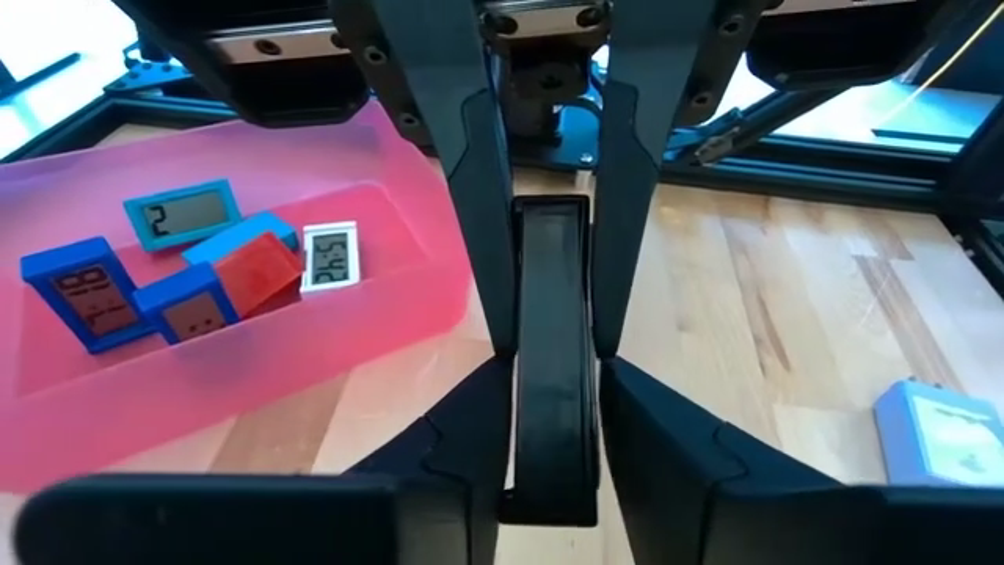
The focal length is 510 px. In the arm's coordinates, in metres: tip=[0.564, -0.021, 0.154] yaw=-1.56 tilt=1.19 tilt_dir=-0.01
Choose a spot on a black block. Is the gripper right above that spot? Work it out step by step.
Black block: pixel (552, 283)
Going straight down, the gripper lands at: (553, 376)
Gap right in the picture ≈ -0.003 m
Gap up in the picture ≈ 0.005 m
Picture right, in the arm's axes = (cos(yaw), sin(yaw)) = (cos(-1.56), sin(-1.56)) = (0.011, -1.000)
Picture up, in the arm's axes = (-sin(yaw), cos(yaw)) = (1.000, 0.011)
Move = gap right * picture right + gap up * picture up = -0.003 * (0.011, -1.000) + 0.005 * (1.000, 0.011) = (0.005, 0.003) m
Target = tip + move = (0.564, -0.021) + (0.005, 0.003) = (0.569, -0.018) m
Length of the move = sqrt(0.005^2 + 0.003^2) = 0.006 m
Lined up (within 0.02 m)? 0.006 < 0.02, so yes
